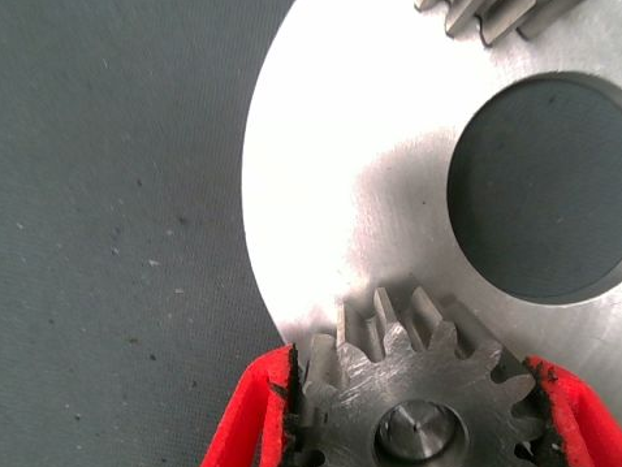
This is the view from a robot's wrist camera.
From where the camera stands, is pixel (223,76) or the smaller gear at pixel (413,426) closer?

smaller gear at pixel (413,426)

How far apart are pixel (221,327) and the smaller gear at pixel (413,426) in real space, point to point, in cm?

5.5

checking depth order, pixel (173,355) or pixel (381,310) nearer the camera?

pixel (381,310)

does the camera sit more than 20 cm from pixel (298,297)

no

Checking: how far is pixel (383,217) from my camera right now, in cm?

11.1

